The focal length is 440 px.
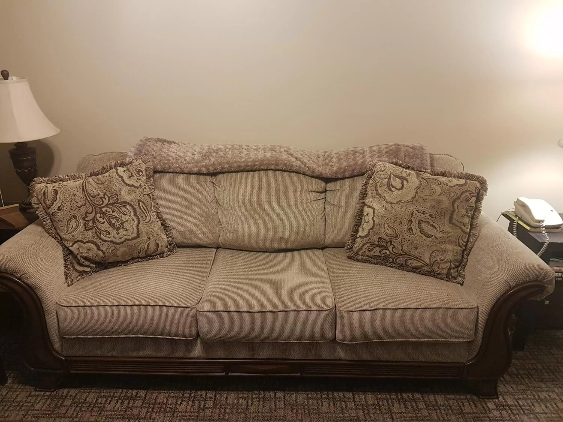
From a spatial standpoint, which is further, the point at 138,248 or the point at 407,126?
the point at 407,126

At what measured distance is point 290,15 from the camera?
2.27 metres

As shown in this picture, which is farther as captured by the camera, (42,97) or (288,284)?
(42,97)

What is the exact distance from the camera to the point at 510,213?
7.78 ft

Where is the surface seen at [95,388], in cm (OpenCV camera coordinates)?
(-81, 77, 189)

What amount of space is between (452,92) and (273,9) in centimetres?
106

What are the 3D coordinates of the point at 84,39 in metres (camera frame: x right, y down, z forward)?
(-1.06, -0.92, 2.35)

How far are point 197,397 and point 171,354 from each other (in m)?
0.22

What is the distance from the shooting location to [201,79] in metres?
2.40

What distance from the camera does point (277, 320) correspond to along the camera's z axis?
170cm

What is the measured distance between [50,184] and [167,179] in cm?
52

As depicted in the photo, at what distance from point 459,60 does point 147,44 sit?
166 centimetres

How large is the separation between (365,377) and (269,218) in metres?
0.83

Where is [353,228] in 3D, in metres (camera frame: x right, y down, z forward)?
(0.34, 0.08, 2.06)

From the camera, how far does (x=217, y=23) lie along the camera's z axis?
7.50ft

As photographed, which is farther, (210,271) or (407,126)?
(407,126)

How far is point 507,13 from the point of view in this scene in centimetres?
224

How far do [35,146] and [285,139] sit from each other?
1481 mm

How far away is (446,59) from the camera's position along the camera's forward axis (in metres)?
2.33

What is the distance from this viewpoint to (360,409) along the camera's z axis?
1.78 meters

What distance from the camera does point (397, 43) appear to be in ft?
7.58
